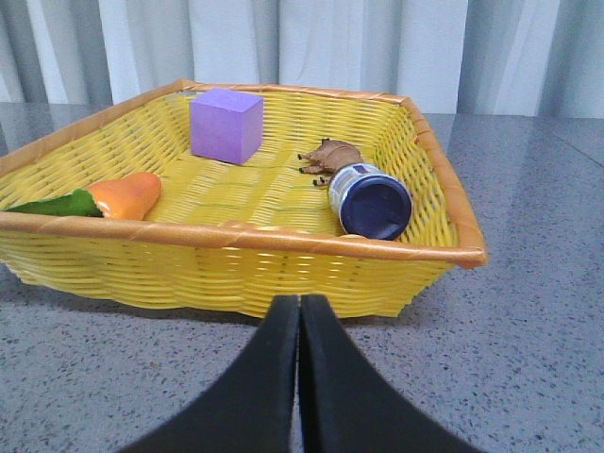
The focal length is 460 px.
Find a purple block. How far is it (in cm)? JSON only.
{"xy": [227, 117], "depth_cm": 46.8}
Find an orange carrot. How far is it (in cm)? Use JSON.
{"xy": [128, 197], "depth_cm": 33.3}
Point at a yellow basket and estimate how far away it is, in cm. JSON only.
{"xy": [233, 236], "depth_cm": 21.7}
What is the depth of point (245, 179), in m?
0.458
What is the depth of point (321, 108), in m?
0.557
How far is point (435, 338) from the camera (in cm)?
27.2
